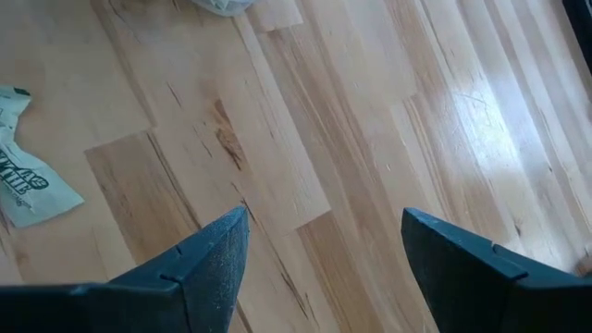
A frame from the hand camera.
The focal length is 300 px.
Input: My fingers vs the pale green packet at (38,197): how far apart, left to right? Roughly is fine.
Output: 15 cm left.
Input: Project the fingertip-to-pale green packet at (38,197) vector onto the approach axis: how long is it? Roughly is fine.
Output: Approximately 5 cm.
